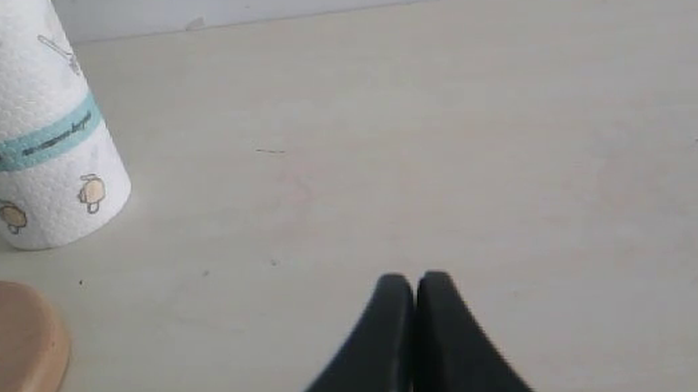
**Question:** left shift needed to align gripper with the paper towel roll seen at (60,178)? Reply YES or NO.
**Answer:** YES

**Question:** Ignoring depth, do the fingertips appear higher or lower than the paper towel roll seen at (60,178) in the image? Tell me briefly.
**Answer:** In the image, the fingertips appear lower than the paper towel roll seen at (60,178).

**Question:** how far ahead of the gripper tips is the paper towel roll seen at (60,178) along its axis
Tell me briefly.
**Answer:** Roughly 0.269 m.

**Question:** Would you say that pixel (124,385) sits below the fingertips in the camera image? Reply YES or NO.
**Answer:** YES.

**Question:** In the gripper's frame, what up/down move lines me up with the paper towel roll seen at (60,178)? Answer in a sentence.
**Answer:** It's 0.086 m down.

